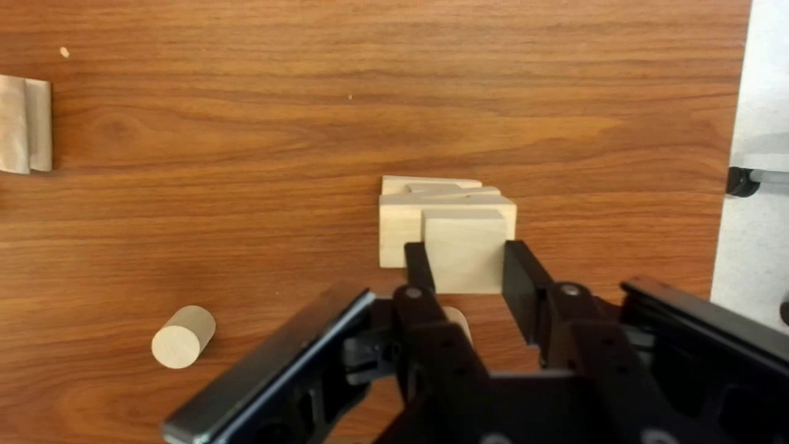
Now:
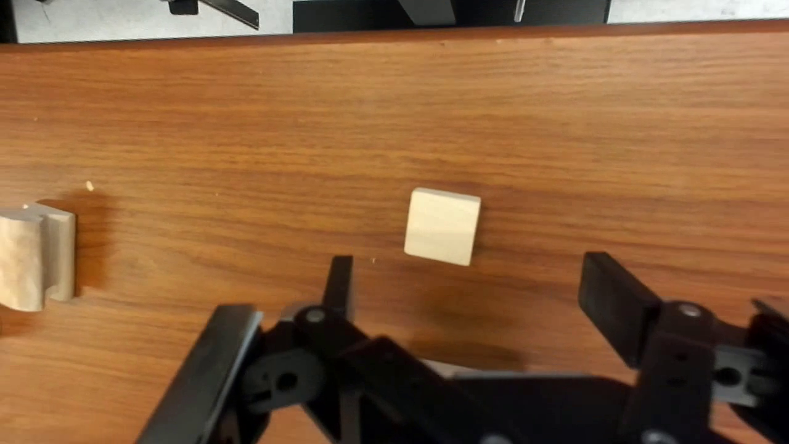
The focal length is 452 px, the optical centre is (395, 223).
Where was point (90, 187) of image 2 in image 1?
[65, 53]
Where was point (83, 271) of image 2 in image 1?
[61, 140]
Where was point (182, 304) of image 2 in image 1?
[173, 161]
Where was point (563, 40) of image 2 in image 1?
out of view
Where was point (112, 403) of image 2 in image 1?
[103, 273]
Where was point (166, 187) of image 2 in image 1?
[150, 46]
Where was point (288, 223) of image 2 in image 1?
[273, 71]
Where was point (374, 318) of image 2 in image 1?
[354, 149]
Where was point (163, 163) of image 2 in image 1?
[145, 23]
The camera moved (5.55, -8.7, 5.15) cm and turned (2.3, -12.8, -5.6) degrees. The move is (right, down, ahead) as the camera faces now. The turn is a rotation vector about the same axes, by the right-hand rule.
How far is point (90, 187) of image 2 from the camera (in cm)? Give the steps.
In image 1: (65, 53)
Lens distortion: small
Without the rotation = (65, 53) rotated by (-2.3, 12.8, 5.6) degrees = (217, 69)
Disparity in x = 217 - 90 = 127 px
Pixels from centre = 217 - 395 = -178 px
Depth = (focal length * move right - pixels from centre * move ahead) / disparity = (452 * 5.55 - (-178) * 5.15) / 127 = (2508.6 - (-916.7)) / 127 = 3425.3 / 127 = 27.0 cm
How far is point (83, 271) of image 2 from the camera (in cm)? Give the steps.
In image 1: (61, 140)
Lens distortion: small
Without the rotation = (61, 140) rotated by (-2.3, 12.8, 5.6) degrees = (206, 144)
Disparity in y = 144 - 271 = -127 px
Pixels from centre = 144 - 223 = -79 px
Depth = (focal length * move down - pixels from centre * move ahead) / disparity = (452 * (-8.7) - (-79) * 5.15) / (-127) = (-3932.4 - (-406.85)) / (-127) = -3525.55 / (-127) = 27.8 cm
